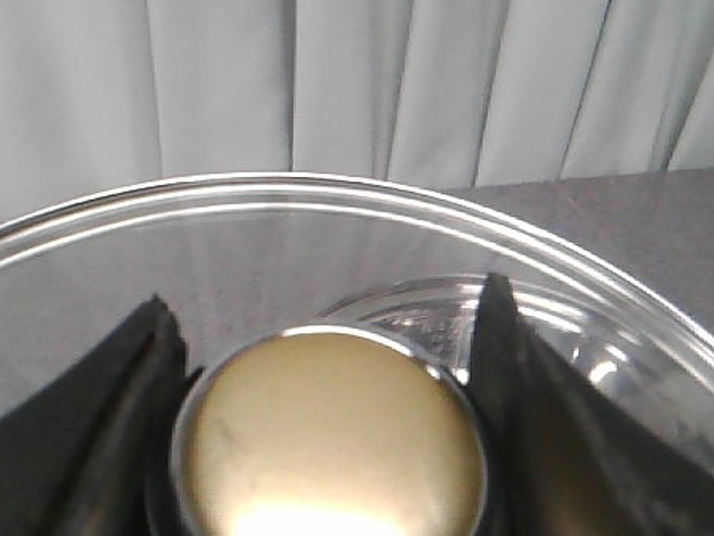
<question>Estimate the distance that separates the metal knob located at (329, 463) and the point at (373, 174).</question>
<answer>65.7 cm</answer>
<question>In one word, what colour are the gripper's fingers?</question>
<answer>Black</answer>
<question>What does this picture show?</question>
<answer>A dark two-fingered gripper is around a round, shiny gold-topped knob, with a clear curved surface and metal rim behind it, a grey surface beyond and pale curtains at the back.</answer>
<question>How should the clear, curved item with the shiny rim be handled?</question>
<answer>Gently, keeping it level</answer>
